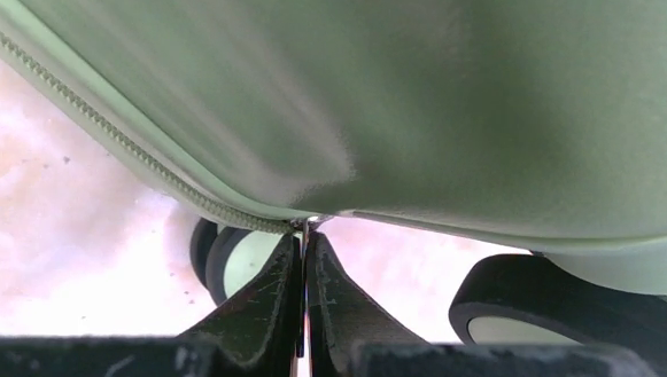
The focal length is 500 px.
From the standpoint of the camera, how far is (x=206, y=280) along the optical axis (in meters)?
0.236

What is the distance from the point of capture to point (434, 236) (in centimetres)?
34.8

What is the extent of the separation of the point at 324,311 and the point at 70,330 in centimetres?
18.1

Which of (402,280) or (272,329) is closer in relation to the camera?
(272,329)

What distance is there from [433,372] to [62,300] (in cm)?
22.8

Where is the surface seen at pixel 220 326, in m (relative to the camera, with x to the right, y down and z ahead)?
(-0.018, 0.022, 0.080)

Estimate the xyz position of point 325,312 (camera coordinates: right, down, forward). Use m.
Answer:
(-0.001, 0.021, 0.086)

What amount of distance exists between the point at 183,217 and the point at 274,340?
18.5cm

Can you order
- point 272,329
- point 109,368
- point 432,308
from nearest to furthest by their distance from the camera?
point 109,368 → point 272,329 → point 432,308

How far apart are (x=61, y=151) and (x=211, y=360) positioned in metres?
0.212

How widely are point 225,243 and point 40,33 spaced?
0.117 metres

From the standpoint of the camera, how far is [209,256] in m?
0.230

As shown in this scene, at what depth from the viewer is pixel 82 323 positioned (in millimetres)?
222

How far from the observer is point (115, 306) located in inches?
9.06

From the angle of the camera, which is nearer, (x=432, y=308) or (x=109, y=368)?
(x=109, y=368)

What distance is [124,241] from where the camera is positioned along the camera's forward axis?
23.1 centimetres

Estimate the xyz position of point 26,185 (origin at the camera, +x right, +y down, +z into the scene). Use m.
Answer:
(-0.132, -0.001, 0.207)

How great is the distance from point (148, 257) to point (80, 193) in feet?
0.143

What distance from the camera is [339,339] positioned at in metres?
0.073

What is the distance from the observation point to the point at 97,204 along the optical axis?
0.734ft

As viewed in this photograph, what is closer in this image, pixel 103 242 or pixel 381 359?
pixel 381 359

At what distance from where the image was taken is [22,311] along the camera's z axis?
0.209m

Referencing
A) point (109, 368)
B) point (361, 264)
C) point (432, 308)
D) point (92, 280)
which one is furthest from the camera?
point (432, 308)
